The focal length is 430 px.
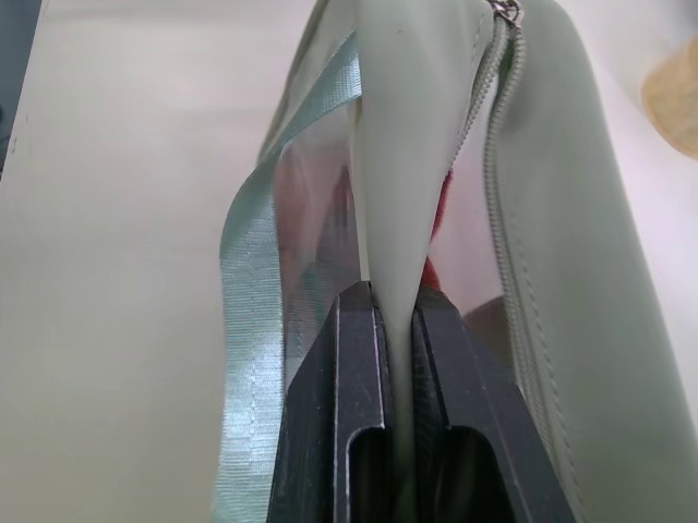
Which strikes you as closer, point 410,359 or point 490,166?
point 410,359

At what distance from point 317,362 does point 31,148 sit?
0.257 meters

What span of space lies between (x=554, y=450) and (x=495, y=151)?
0.066 meters

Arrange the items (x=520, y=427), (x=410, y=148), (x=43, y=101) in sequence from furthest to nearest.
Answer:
(x=43, y=101) > (x=410, y=148) > (x=520, y=427)

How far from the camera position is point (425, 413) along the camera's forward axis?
0.064 m

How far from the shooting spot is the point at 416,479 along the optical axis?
6.7 cm

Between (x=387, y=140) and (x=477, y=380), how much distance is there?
0.048 metres

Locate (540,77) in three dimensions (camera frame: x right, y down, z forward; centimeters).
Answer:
(5.0, -4.7, 10.9)

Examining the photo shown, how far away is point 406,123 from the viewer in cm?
8.5

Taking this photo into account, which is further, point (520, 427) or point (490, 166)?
point (490, 166)

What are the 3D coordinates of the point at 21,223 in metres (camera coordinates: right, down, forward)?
(-0.171, -0.019, 0.226)

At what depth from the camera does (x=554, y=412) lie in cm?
8.5

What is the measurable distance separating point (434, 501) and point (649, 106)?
488mm

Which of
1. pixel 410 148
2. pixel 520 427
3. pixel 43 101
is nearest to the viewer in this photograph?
pixel 520 427

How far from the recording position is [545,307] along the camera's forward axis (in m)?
0.093

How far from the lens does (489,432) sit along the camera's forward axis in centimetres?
5.7

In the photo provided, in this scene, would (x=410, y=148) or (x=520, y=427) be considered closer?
(x=520, y=427)

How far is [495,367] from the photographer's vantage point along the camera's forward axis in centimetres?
6.5

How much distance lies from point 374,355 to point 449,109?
0.054 meters

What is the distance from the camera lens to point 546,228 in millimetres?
99

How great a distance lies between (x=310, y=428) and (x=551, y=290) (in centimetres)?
6.4

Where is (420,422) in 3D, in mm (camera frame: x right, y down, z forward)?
(12, 25, 66)

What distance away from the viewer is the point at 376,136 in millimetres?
84
